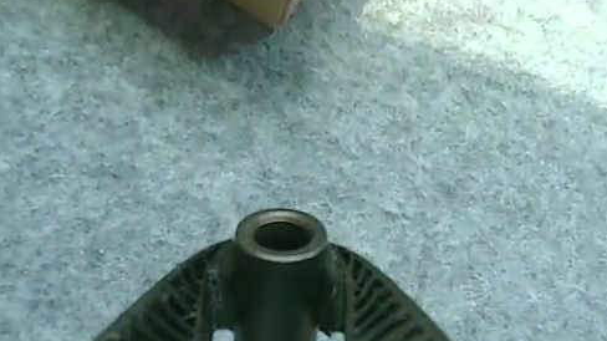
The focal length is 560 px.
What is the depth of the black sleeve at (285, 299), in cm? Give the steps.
Real span ~ 2.4 cm
Opposite edges: (217, 299), (342, 299)
Apparent span = 342 - 217 = 125 px
Distance = focal length * real span / apparent span = 560 * 2.4 / 125 = 10.8 cm
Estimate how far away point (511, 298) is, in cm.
20.4
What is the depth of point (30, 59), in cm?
18.2
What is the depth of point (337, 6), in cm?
19.7
